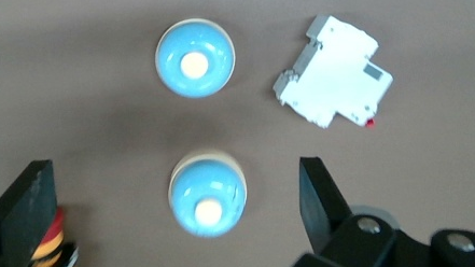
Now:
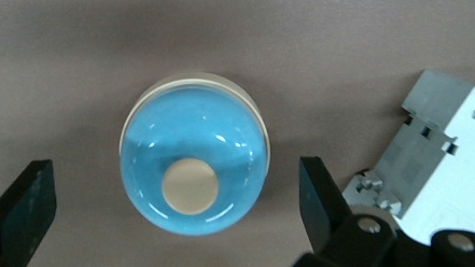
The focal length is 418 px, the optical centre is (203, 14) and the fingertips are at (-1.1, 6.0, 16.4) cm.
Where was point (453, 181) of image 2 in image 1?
[322, 62]
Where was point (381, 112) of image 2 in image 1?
[295, 37]
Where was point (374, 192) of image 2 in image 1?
[288, 77]
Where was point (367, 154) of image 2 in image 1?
[288, 60]
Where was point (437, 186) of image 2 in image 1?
[314, 65]
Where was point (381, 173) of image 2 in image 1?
[294, 69]
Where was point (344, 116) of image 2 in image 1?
[275, 40]
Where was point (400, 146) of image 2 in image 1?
[303, 54]
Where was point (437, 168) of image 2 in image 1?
[314, 56]
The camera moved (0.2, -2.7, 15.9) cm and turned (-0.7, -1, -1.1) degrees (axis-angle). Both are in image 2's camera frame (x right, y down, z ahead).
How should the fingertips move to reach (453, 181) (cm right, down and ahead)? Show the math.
Match in image 1: (322, 62)
Lens distortion: small
With the camera's turn undone = (322, 62) rotated by (0.7, 1, 1.1) degrees = (329, 59)
Parallax in x = 329 - 453 = -124 px
Pixels from centre = 329 - 203 = 126 px
Depth = (focal length × move right - pixels from centre × move ahead) / parallax = (418 × 0.2 - 126 × 15.9) / (-124) = (83.6 - 2003.4) / (-124) = -1919.8 / (-124) = 15.5 cm
Right of the camera ≈ 9.4 cm
Down from the camera ≈ 6.3 cm
Offset = (right, down, depth) - fingertips = (9.4, 6.3, 15.5) - (-1.1, 6.0, 16.4) = (10.5, 0.3, -0.9) cm
Between the fingers? no
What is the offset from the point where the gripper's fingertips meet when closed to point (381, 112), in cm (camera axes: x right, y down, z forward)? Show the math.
Match in image 1: (295, 37)
Lens distortion: small
With the camera's turn undone = (295, 37) rotated by (0.7, 1, 1.1) degrees = (302, 34)
Parallax in x = 302 - 381 = -79 px
Pixels from centre = 302 - 203 = 99 px
Depth = (focal length × move right - pixels from centre × move ahead) / parallax = (418 × 0.2 - 99 × 15.9) / (-79) = (83.6 - 1574.1) / (-79) = -1490.5 / (-79) = 18.9 cm
Right of the camera = (x - centre x) × depth / focal length = (381 - 203) × 18.9 / 418 = 8.0 cm
Down from the camera = (y - centre y) × depth / focal length = (112 - 14) × 18.9 / 418 = 4.4 cm
Offset = (right, down, depth) - fingertips = (8.0, 4.4, 18.9) - (-1.1, 6.0, 16.4) = (9.1, -1.6, 2.5) cm
Between the fingers? no
